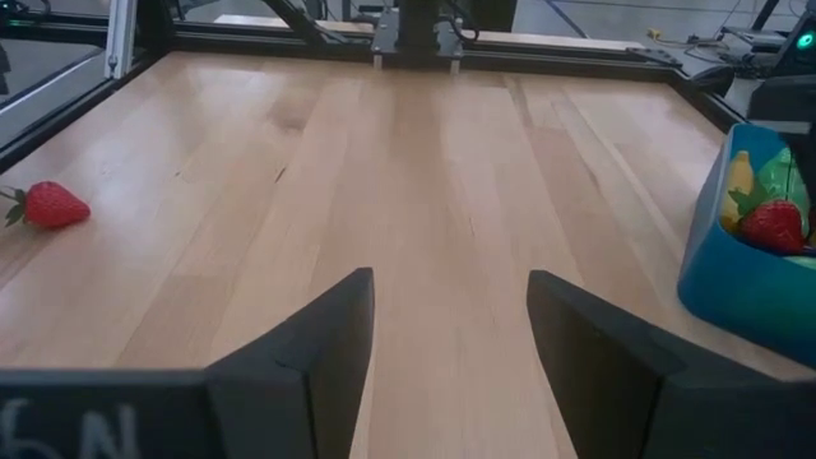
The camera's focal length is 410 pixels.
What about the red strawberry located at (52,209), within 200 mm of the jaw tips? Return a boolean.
false
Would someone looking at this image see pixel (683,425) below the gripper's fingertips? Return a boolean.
true
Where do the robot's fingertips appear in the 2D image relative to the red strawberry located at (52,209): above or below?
below
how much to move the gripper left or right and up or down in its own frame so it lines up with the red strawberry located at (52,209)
left by 263 mm, then down by 34 mm
